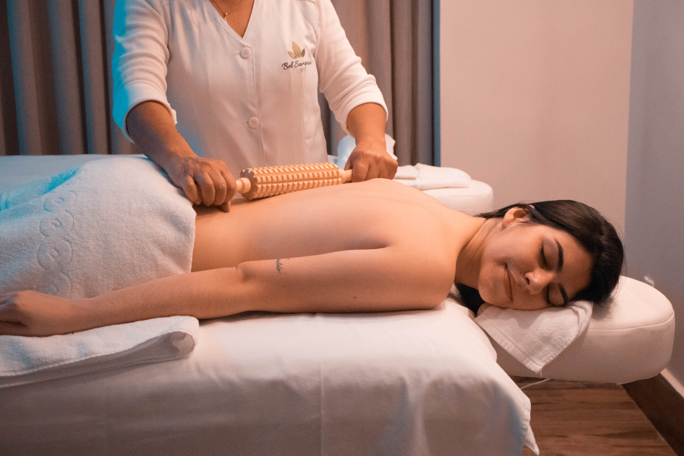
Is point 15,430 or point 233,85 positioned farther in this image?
point 233,85

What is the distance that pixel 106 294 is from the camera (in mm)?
923

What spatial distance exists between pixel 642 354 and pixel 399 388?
1.95ft

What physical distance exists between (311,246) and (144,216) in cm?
35

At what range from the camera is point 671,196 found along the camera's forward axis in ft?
5.62

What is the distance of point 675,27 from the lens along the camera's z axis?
1.70 m

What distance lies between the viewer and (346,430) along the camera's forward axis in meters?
0.83

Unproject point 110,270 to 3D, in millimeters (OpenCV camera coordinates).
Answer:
(-448, 82, 961)

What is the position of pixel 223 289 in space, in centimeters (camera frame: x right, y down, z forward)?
(-22, 12, 94)

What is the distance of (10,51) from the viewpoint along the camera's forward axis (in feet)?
9.62

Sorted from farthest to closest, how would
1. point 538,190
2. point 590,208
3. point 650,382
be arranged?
point 538,190 > point 650,382 > point 590,208

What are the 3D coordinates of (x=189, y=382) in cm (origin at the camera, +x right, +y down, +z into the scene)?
(-25, 25, 81)

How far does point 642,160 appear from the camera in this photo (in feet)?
6.45

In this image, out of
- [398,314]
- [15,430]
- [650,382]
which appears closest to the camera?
[15,430]

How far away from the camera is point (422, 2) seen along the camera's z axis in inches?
108

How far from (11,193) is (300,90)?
31.5 inches

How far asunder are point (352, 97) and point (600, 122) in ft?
5.52

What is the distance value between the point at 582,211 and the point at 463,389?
24.0 inches

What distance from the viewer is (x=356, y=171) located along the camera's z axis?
129 cm

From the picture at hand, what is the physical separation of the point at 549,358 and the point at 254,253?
663 mm

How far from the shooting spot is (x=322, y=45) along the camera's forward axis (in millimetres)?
1550

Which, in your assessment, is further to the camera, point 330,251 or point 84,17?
point 84,17

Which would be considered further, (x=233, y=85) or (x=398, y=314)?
(x=233, y=85)
